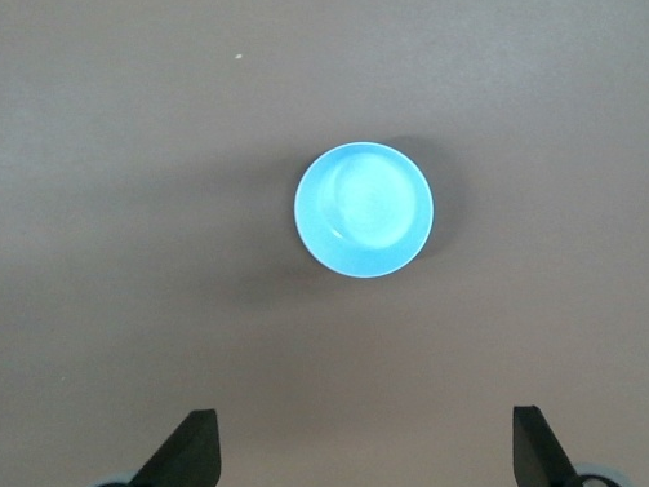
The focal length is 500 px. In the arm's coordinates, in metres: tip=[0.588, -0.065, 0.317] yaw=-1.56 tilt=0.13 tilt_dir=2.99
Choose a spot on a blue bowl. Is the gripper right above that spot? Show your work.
Blue bowl: at (363, 209)
Where the gripper would land: (391, 214)
Error right in the image: about -0.027 m
Error up in the image: about 0.004 m
Image right, in the arm's axes = (cos(yaw), sin(yaw)) = (cos(-1.56), sin(-1.56)) = (0.011, -1.000)
Image up, in the arm's axes = (-sin(yaw), cos(yaw)) = (1.000, 0.011)
Move = error right * image right + error up * image up = -0.027 * (0.011, -1.000) + 0.004 * (1.000, 0.011) = (0.004, 0.027) m
Goal = tip + move = (0.588, -0.065) + (0.004, 0.027) = (0.592, -0.038) m
Distance to move = sqrt(0.004^2 + 0.027^2) = 0.027 m
Lined up (within 0.02 m)? 0.027 >= 0.02, so no
